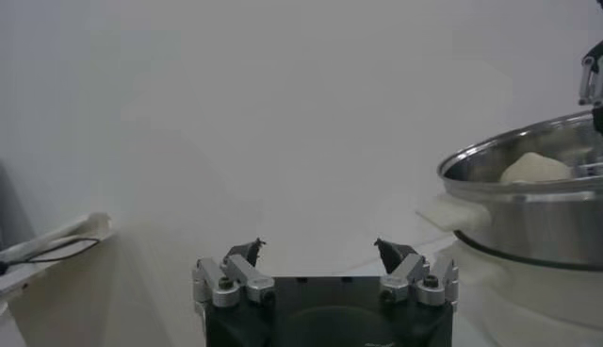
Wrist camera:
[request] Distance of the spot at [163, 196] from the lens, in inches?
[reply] The spot at [163, 196] sits about 26.9 in away.
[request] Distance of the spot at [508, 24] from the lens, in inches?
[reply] The spot at [508, 24] sits about 24.6 in away.
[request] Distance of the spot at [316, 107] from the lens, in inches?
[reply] The spot at [316, 107] sits about 25.6 in away.
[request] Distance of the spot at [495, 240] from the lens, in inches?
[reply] The spot at [495, 240] sits about 11.5 in away.
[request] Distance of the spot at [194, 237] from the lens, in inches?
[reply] The spot at [194, 237] sits about 27.5 in away.
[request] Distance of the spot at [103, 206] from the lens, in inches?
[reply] The spot at [103, 206] sits about 27.0 in away.
